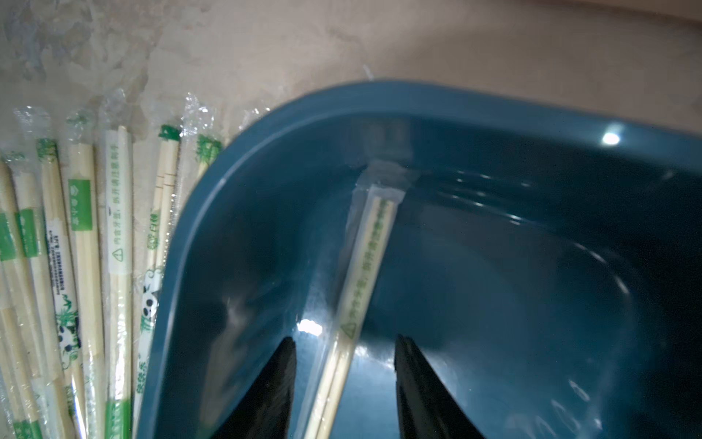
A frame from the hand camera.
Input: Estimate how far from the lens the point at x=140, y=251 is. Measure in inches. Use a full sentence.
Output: The point at x=140, y=251 has a depth from the camera of 5.5 in.
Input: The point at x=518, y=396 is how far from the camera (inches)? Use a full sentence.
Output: The estimated depth of the point at x=518, y=396 from the camera is 4.1 in.
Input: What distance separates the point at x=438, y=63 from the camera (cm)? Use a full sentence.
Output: The range from the camera to the point at x=438, y=63 is 10.5 cm.
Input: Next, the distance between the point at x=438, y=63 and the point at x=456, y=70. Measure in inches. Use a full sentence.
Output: The direct distance between the point at x=438, y=63 and the point at x=456, y=70 works out to 0.3 in.
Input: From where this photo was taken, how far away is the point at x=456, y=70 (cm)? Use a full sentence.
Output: From where the picture was taken, the point at x=456, y=70 is about 10.4 cm away.
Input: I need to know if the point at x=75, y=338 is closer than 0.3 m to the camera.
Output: yes
